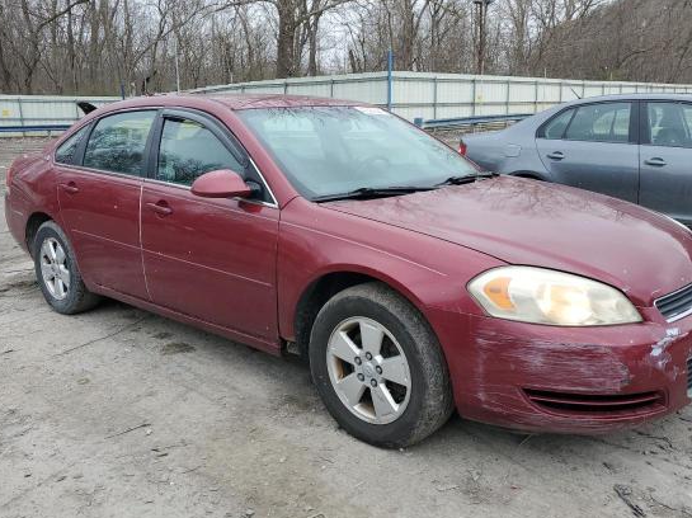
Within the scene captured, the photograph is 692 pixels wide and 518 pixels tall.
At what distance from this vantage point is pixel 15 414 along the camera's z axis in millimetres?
3357

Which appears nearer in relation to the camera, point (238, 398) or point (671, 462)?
point (671, 462)

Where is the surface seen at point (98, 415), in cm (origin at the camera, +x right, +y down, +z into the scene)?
(-120, 76, 332)

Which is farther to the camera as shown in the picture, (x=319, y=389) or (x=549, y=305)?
(x=319, y=389)

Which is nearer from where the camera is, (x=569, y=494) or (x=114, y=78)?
(x=569, y=494)

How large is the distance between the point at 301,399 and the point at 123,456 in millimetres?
906

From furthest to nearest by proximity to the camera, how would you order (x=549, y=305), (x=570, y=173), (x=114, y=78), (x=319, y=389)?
(x=114, y=78) → (x=570, y=173) → (x=319, y=389) → (x=549, y=305)

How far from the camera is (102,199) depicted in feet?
13.8

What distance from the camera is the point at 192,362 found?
3.95 metres

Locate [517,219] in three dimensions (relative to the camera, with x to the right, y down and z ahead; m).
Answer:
(0.76, -0.18, 3.01)

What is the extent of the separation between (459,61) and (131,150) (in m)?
40.5

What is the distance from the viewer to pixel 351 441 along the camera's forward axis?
3028 mm

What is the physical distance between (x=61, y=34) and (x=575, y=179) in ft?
146

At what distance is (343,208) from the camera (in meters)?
3.12

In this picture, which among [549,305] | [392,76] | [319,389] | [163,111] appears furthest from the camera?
[392,76]

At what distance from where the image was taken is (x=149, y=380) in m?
3.72

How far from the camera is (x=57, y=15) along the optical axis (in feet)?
134

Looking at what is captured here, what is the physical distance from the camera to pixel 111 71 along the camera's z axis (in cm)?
4453

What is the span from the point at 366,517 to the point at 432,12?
4263cm

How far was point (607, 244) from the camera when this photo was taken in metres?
2.82

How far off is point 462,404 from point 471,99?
24447 millimetres

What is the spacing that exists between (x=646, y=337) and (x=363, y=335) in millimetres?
1101

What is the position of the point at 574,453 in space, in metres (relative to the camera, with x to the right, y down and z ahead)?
(0.97, 0.83, 2.90)
